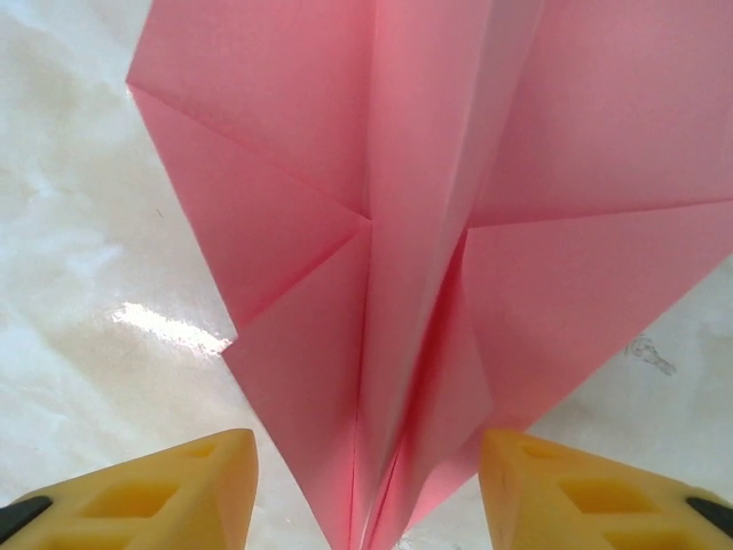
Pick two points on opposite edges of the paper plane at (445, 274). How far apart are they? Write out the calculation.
Physical span ≈ 10.8 cm
Edge pixels: (212, 274), (706, 274)
Span in pixels = 706 - 212 = 494 px
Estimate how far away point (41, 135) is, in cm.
10.2
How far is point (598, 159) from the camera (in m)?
0.091
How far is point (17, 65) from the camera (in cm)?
9.8
